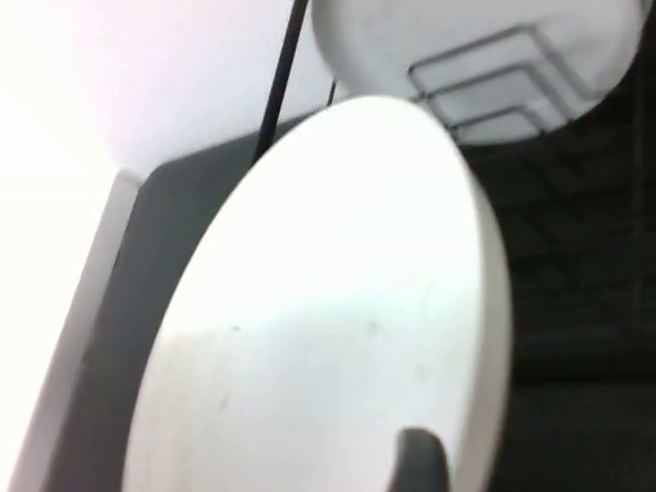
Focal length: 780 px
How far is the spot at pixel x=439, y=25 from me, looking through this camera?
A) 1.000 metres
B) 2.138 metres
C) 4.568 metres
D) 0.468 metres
D

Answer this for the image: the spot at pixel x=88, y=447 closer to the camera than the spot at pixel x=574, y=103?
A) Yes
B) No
B

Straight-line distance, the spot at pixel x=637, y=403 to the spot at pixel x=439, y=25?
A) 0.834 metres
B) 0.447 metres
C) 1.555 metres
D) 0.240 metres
D

